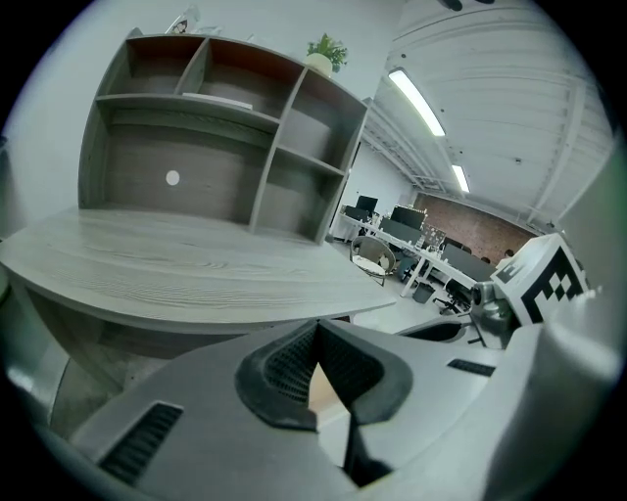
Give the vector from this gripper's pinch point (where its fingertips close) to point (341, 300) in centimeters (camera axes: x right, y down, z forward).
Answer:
(4.4, 4.2, 15.6)

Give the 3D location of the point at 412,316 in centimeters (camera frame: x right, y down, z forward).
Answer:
(131.9, 88.4, 165.0)

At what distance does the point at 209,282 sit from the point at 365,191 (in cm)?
433.4

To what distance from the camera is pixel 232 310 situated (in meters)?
0.17

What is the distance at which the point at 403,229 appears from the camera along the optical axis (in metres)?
2.19

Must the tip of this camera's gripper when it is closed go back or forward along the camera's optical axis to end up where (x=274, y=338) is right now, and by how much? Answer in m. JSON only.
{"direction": "back", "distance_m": 0.035}

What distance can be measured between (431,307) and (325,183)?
2.75 meters

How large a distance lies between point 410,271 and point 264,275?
3.46 m

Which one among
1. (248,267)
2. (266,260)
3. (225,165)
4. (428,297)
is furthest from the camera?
(428,297)

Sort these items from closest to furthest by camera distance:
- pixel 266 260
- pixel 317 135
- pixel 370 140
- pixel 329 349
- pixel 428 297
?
pixel 329 349
pixel 266 260
pixel 317 135
pixel 428 297
pixel 370 140

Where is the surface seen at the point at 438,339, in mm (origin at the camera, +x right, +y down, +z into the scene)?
(137, 98, 119)

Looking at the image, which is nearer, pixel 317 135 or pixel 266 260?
pixel 266 260

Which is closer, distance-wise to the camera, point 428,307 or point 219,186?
point 219,186

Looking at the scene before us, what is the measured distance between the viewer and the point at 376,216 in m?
2.82

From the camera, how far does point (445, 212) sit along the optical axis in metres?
3.75

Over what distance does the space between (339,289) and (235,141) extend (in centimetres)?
54.7

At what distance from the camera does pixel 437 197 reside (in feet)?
12.93

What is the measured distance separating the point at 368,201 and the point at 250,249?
3258 mm

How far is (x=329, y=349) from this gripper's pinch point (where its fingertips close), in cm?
2.7

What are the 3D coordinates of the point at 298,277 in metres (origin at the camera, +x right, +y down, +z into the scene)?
(-0.032, 0.056, 0.300)

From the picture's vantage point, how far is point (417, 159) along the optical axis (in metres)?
2.80

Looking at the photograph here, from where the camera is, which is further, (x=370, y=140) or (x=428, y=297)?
(x=370, y=140)

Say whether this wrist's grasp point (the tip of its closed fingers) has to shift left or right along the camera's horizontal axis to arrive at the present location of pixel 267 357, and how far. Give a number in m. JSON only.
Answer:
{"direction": "left", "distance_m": 0.028}

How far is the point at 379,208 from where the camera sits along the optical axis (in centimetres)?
427.4

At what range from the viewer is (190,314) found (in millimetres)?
134

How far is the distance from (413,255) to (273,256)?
3121 mm

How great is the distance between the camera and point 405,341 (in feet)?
0.20
